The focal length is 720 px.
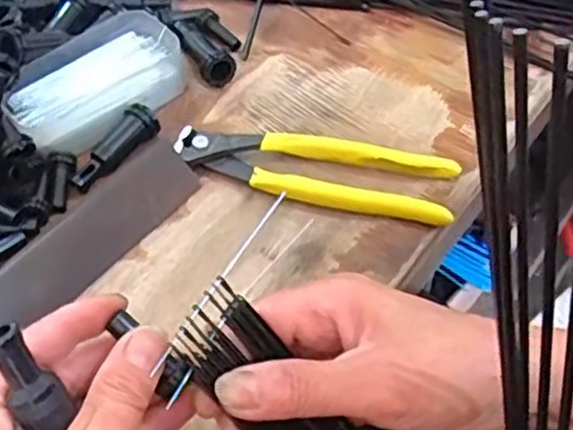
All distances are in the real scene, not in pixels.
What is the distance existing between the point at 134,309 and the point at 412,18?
29.4 cm

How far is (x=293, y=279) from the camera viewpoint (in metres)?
0.398

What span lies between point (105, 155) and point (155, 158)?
0.035 metres

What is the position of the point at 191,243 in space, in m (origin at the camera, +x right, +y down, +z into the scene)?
(-0.055, 0.016, 0.414)

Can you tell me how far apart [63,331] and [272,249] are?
0.560 feet

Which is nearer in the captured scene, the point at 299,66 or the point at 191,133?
the point at 191,133

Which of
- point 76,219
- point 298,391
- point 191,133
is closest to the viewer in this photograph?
point 298,391

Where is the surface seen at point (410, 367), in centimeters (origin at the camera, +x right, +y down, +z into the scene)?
(4.4, 5.4, 26.2)

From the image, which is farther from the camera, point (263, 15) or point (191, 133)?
point (263, 15)

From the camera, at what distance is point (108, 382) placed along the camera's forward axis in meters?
0.249

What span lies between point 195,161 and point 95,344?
0.187m

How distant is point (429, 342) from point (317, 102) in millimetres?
248

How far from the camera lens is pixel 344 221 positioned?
0.418 metres

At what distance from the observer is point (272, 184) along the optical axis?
0.427m

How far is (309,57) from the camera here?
1.682 feet

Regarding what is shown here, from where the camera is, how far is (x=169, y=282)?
0.398 meters

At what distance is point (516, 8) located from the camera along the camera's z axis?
1.704 feet

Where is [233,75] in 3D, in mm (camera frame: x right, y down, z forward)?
(-37, -97, 495)

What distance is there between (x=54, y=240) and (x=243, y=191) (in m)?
0.115

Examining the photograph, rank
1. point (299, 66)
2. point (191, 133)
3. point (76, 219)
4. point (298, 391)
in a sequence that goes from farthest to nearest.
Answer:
point (299, 66)
point (191, 133)
point (76, 219)
point (298, 391)

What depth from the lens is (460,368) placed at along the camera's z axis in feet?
0.870

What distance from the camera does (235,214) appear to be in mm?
428

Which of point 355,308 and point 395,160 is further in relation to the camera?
point 395,160
